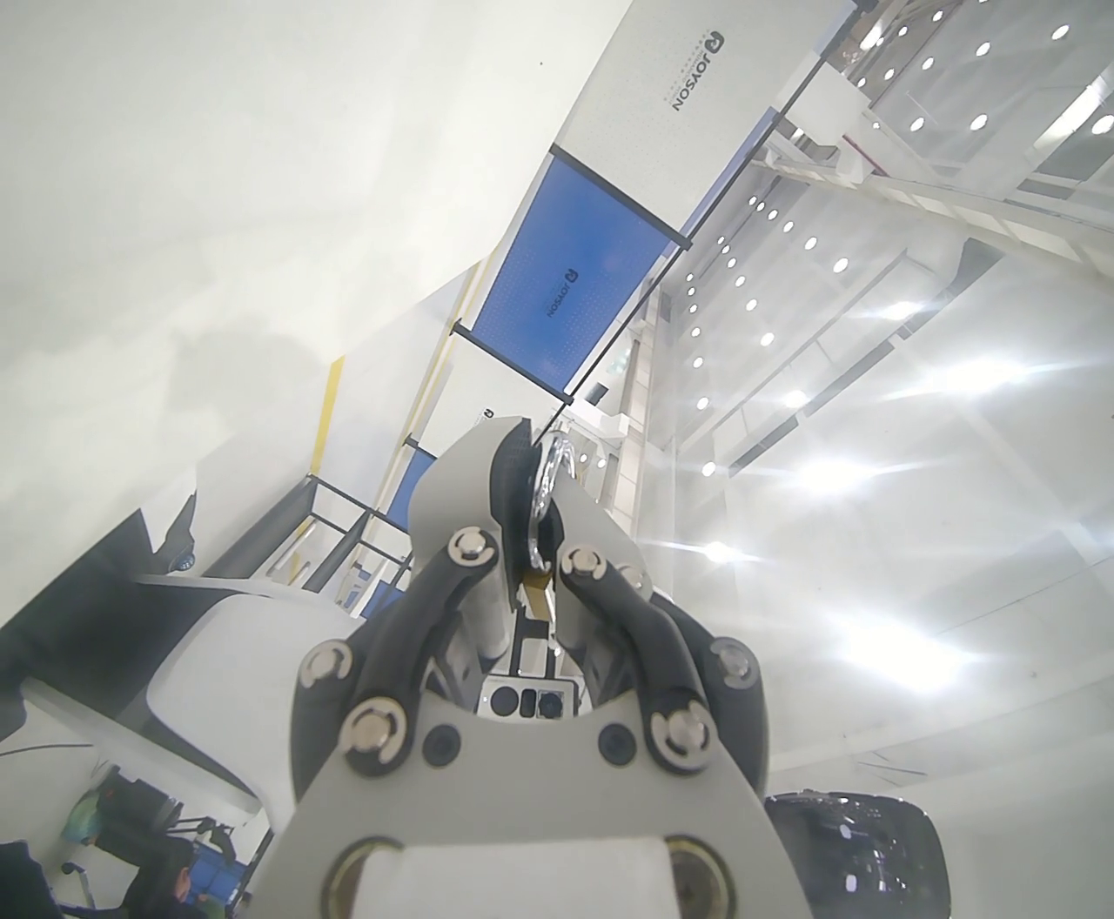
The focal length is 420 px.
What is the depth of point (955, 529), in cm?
397.5
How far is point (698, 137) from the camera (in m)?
2.265
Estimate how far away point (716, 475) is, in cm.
715.8
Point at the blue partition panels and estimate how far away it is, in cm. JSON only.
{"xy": [574, 287], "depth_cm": 298.9}
